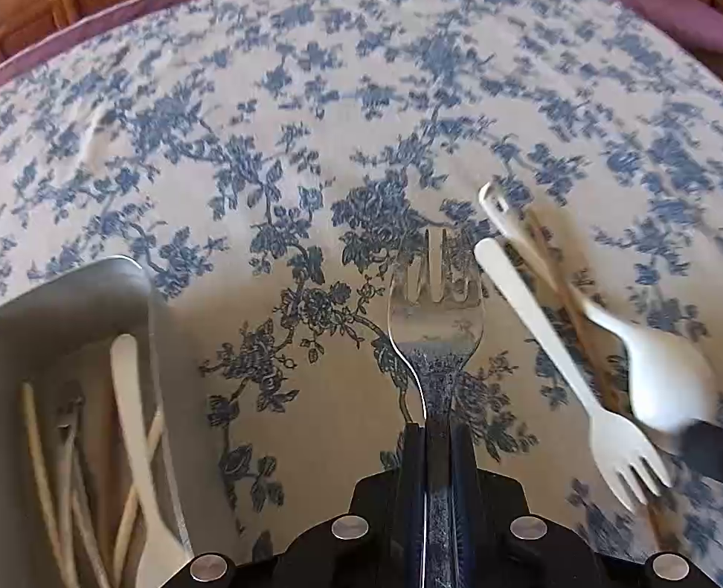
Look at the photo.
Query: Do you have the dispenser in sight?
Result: no
